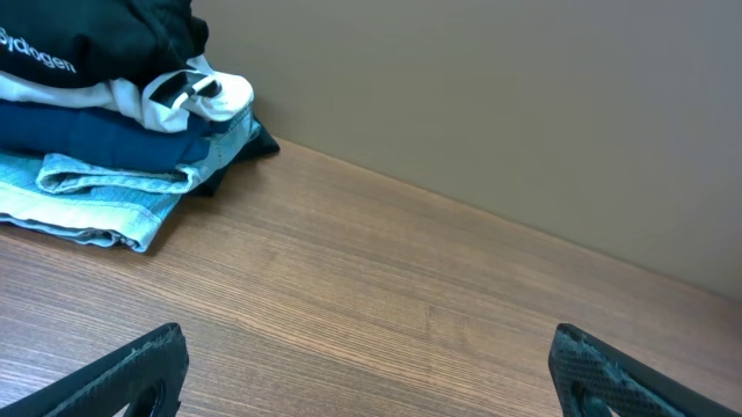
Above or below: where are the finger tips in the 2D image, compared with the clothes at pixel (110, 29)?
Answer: below
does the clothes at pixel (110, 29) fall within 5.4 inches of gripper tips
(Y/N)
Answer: N
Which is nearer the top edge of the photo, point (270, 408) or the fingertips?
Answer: the fingertips
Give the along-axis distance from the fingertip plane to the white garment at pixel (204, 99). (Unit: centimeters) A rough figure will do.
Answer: 30
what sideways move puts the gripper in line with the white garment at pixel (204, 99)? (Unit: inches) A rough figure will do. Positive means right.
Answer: -6
